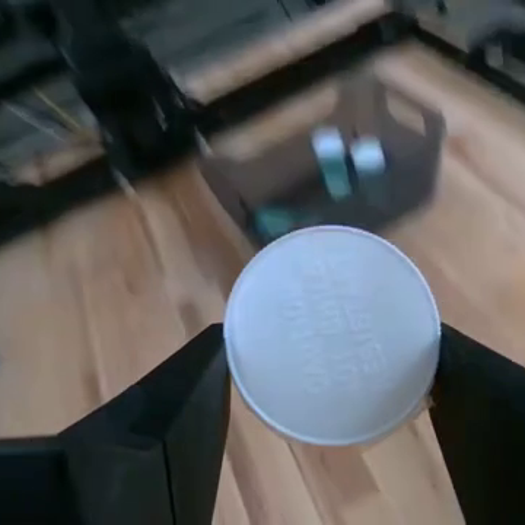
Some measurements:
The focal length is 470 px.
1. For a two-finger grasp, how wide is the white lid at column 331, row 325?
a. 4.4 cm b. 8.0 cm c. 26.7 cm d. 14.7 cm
a.
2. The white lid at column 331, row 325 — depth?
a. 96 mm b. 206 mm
a.
